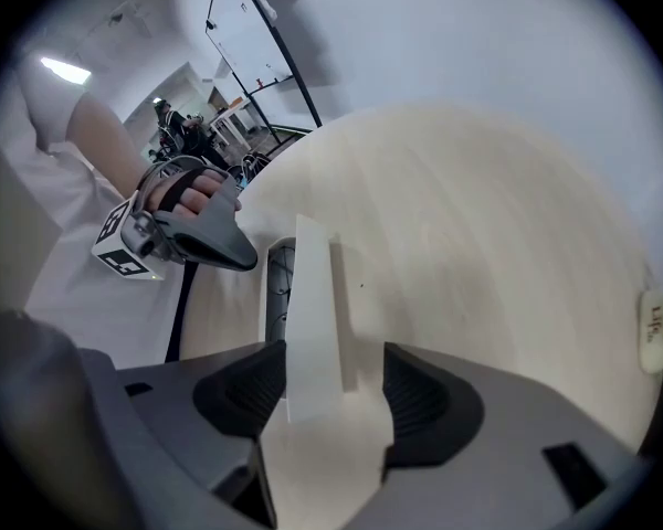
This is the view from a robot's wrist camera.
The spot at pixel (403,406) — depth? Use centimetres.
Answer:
About 6.4 cm.
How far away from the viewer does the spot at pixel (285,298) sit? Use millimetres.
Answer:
About 177 mm.
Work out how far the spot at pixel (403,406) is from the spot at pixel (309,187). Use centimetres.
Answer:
About 27.5 cm.
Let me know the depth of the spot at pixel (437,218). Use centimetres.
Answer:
About 16.5 cm.
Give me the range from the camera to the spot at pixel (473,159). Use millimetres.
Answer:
About 176 mm.
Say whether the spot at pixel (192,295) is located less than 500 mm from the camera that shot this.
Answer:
Yes.
